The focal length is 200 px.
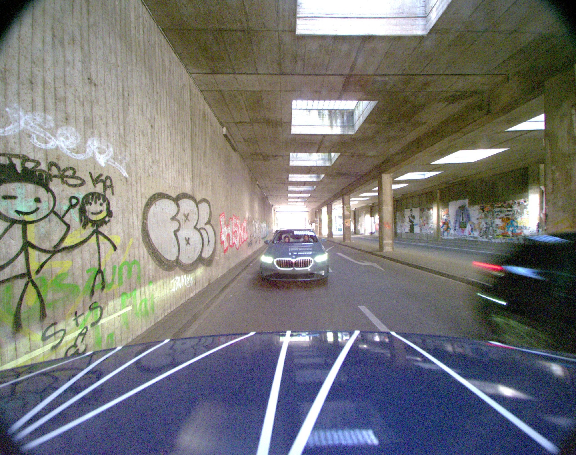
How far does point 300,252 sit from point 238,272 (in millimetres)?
3026

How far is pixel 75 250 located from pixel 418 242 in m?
21.8

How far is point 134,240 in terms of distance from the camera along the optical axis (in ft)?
9.13

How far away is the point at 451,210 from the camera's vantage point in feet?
54.0

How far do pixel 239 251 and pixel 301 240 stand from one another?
284 centimetres

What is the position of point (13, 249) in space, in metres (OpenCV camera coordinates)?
(-2.17, 0.15, 1.59)

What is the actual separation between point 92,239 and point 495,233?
1885 cm

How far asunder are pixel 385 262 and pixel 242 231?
6642mm

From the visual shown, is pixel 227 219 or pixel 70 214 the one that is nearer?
pixel 70 214

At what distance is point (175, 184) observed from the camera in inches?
152

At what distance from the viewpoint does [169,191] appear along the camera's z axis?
3.64 metres

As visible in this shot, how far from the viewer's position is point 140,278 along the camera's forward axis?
2911mm

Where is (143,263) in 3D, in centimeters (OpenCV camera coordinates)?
(-215, 49, 297)

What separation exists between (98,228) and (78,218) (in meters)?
0.22

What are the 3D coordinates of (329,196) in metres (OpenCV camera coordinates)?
(4.35, -3.55, 21.61)

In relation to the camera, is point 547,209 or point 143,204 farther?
point 547,209

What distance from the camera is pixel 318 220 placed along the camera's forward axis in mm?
35357

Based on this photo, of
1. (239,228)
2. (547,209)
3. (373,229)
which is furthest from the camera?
(373,229)

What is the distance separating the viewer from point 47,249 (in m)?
1.79

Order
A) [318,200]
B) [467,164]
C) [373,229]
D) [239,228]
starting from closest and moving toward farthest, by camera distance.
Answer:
1. [239,228]
2. [467,164]
3. [318,200]
4. [373,229]

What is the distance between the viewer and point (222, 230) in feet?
21.7

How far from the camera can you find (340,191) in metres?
18.6
